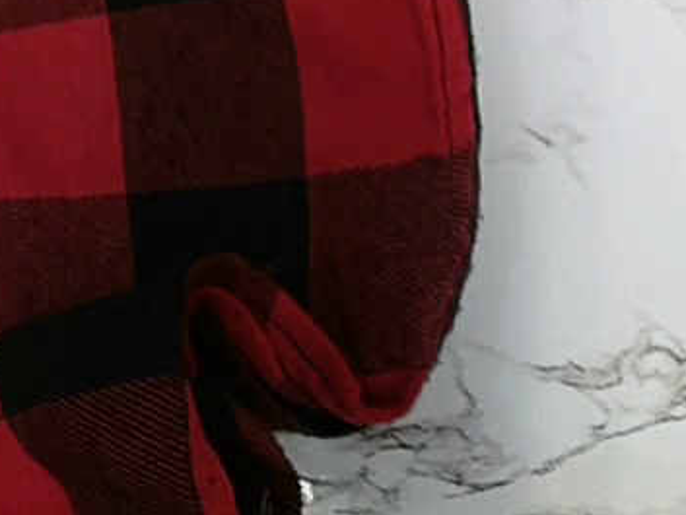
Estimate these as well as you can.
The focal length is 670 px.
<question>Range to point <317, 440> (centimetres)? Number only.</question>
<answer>14.4</answer>
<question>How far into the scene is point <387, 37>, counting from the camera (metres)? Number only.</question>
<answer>0.124</answer>
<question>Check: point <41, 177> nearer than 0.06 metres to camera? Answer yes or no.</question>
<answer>No</answer>
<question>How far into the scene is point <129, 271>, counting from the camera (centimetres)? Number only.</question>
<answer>13.4</answer>
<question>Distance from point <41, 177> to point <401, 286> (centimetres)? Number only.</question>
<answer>7.8</answer>
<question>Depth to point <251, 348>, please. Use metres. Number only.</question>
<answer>0.117</answer>
